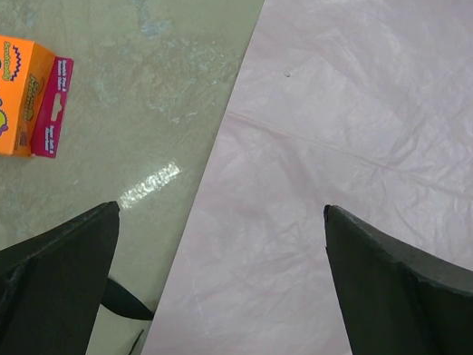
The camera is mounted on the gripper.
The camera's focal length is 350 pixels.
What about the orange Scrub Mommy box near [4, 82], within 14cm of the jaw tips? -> no
